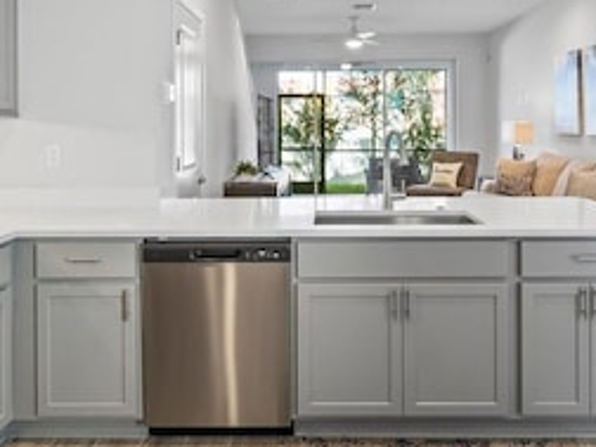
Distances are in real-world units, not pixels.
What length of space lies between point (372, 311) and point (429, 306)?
22cm

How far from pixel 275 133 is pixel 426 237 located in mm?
9016

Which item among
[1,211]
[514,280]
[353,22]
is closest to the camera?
[514,280]

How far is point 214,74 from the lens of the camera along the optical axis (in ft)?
18.1

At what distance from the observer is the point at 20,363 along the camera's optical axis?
10.1 feet

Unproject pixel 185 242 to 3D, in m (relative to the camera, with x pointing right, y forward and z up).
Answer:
(-0.44, 3.04, -0.06)

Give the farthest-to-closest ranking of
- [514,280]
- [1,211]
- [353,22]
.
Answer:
1. [353,22]
2. [1,211]
3. [514,280]

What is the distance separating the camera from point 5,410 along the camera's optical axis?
10.0 ft

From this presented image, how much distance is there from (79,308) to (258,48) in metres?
8.98

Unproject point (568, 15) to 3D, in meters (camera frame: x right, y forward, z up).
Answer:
(2.88, 7.73, 2.21)

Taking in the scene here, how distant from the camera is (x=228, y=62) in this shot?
6.50 m

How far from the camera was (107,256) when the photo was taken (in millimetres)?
3047

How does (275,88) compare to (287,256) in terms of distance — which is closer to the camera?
(287,256)

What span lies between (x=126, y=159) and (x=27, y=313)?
85 cm

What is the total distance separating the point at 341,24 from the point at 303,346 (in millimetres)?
8107

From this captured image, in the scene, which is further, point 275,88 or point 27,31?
point 275,88

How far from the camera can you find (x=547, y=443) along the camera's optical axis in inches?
121

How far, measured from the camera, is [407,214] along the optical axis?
3.37 meters

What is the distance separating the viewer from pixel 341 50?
11.5 m

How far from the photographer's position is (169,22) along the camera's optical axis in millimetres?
3719

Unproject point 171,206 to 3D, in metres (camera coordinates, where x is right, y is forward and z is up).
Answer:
(-0.60, 3.66, 0.09)

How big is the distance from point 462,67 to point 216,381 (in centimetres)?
936
